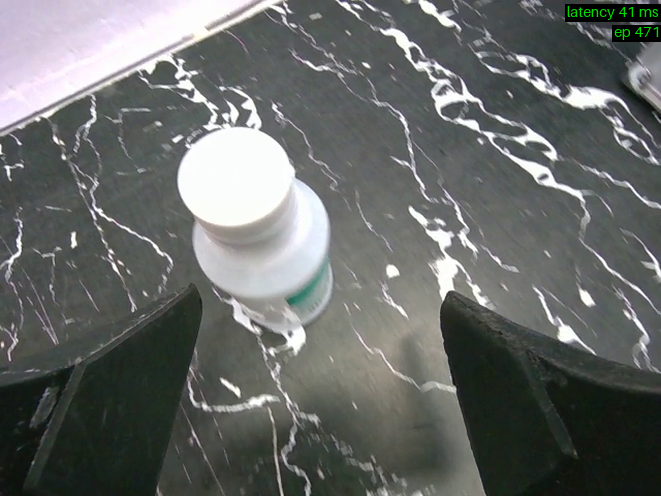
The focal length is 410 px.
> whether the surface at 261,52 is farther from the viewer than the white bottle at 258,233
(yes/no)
Yes.
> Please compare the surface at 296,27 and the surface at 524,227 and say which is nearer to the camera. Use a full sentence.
Comparing the surface at 296,27 with the surface at 524,227, the nearer to the camera is the surface at 524,227.
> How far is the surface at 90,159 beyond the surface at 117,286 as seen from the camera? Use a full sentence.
Measured from the camera, the surface at 90,159 sits behind the surface at 117,286 by 3.0 cm.
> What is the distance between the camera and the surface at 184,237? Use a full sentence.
Seen from the camera, the surface at 184,237 lies at a depth of 20.6 cm.
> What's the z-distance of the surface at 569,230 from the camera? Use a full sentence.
The image puts the surface at 569,230 at a depth of 20.0 cm.
